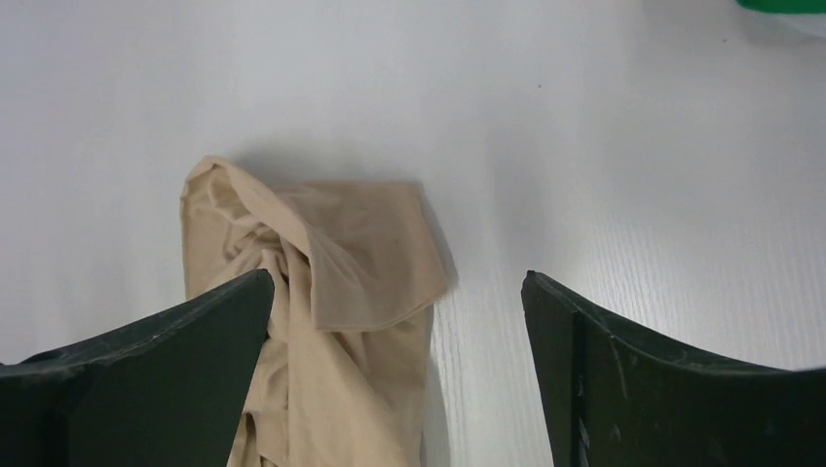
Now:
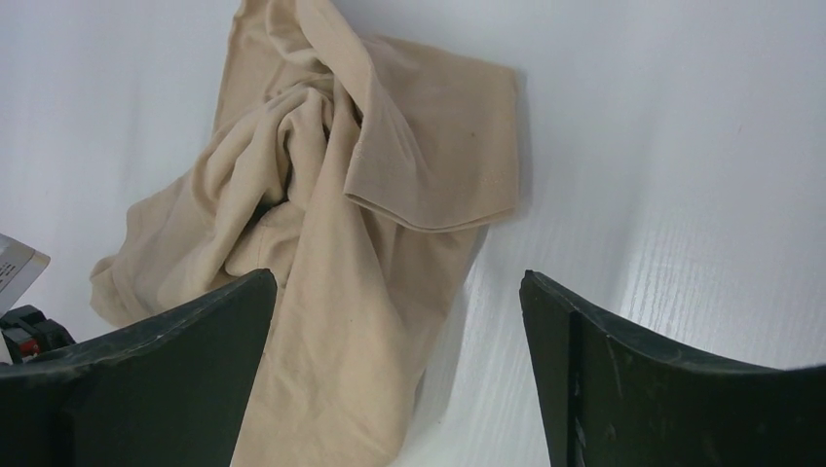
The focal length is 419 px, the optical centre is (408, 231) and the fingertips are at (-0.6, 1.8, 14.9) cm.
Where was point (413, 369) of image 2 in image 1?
[410, 439]
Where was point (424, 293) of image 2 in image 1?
[400, 374]
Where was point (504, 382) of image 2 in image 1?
[487, 425]
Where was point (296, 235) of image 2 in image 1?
[285, 363]
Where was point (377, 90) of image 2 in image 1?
[314, 242]
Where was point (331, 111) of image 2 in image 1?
[284, 261]
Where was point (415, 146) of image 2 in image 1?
[355, 265]
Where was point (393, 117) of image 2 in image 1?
[331, 253]
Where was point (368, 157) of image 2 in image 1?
[323, 295]
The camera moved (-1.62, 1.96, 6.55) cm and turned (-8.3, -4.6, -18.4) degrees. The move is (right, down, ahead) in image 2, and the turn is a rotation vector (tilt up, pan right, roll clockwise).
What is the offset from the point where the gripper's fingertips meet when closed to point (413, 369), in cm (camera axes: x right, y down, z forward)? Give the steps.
Match in image 1: (410, 439)
Lens distortion: small
With the camera's turn undone = (410, 439) rotated by (8.3, 4.6, 18.4) degrees = (389, 364)
Parallax in x = 389 − 413 = -24 px
Pixels from centre = 389 − 408 = -19 px
Depth = (focal length × move right − pixels from centre × move ahead) ÷ parallax = (419 × (-1.62) − (-19) × 6.55) ÷ (-24) = (-678.78 − (-124.45)) ÷ (-24) = -554.33 ÷ (-24) = 23.1 cm
Right of the camera = (x − centre x) × depth ÷ focal length = (413 − 408) × 23.1 ÷ 419 = 0.3 cm
Down from the camera = (y − centre y) × depth ÷ focal length = (369 − 231) × 23.1 ÷ 419 = 7.6 cm
Offset = (right, down, depth) − fingertips = (0.3, 7.6, 23.1) − (-0.6, 1.8, 14.9) = (0.9, 5.8, 8.2) cm
Between the fingers? no
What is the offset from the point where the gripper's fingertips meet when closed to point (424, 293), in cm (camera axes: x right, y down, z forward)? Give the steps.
Match in image 1: (400, 374)
Lens distortion: small
With the camera's turn undone = (400, 374) rotated by (8.3, 4.6, 18.4) degrees = (399, 306)
Parallax in x = 399 − 424 = -25 px
Pixels from centre = 399 − 408 = -9 px
Depth = (focal length × move right − pixels from centre × move ahead) ÷ parallax = (419 × (-1.62) − (-9) × 6.55) ÷ (-25) = (-678.78 − (-58.95)) ÷ (-25) = -619.83 ÷ (-25) = 24.8 cm
Right of the camera = (x − centre x) × depth ÷ focal length = (424 − 408) × 24.8 ÷ 419 = 0.9 cm
Down from the camera = (y − centre y) × depth ÷ focal length = (293 − 231) × 24.8 ÷ 419 = 3.7 cm
Offset = (right, down, depth) − fingertips = (0.9, 3.7, 24.8) − (-0.6, 1.8, 14.9) = (1.5, 1.9, 9.9) cm
Between the fingers? no
